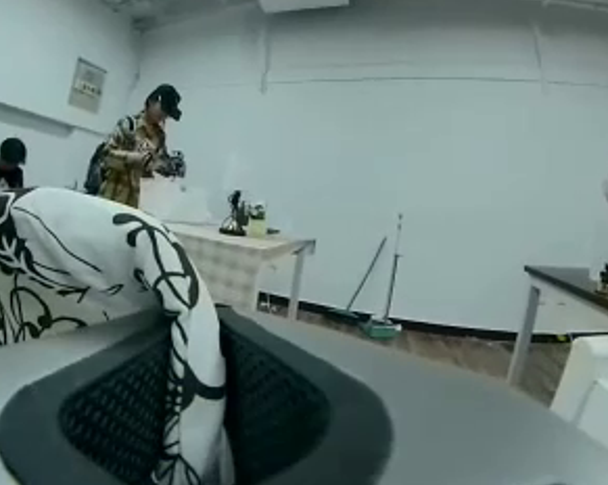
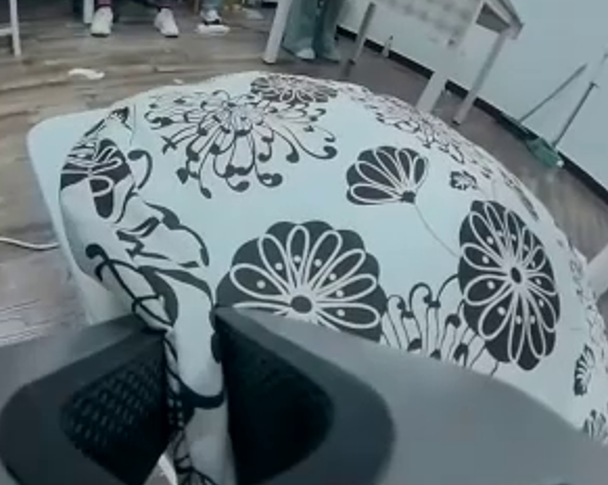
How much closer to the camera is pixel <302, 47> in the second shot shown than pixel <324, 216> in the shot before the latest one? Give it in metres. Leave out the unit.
1.04

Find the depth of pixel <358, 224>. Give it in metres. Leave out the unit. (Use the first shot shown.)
2.85

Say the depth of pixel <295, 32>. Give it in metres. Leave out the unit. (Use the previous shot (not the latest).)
2.76

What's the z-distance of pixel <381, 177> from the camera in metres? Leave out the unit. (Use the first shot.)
2.77

